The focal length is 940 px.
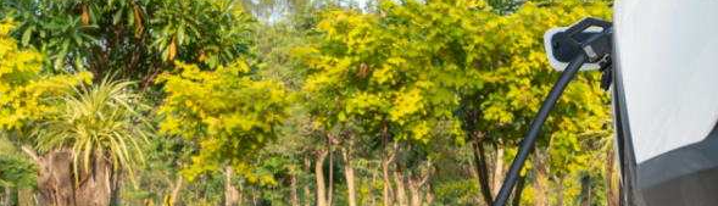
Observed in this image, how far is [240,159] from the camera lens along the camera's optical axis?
14.2m

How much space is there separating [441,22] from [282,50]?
62.3ft

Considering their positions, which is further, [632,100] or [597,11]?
[597,11]

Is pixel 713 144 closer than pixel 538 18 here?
Yes

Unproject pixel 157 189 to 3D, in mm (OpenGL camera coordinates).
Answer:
(-9581, -4217, -47351)

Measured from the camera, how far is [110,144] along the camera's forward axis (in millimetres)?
14235

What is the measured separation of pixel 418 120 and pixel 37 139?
19.0 ft

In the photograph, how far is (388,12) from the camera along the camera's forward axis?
43.7 ft

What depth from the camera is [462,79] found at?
1260cm

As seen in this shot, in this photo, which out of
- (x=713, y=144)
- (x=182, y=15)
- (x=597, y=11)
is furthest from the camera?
(x=182, y=15)

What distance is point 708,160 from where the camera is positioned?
1373 millimetres

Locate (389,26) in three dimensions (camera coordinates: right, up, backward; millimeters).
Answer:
(429, 1043, -12968)

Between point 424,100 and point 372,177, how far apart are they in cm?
2607

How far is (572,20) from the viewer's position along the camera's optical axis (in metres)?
12.8

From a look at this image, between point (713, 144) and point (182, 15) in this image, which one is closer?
point (713, 144)

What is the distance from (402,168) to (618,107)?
2767cm

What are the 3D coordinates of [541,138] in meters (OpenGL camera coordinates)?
(2.62, -0.50, -13.37)

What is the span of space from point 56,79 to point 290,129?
606 inches

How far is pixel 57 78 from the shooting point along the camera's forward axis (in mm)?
14278

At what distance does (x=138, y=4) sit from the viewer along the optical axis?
56.1 ft

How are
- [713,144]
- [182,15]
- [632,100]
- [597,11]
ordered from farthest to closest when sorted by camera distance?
[182,15]
[597,11]
[632,100]
[713,144]

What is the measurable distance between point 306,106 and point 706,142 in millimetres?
12416

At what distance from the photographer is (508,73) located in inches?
505
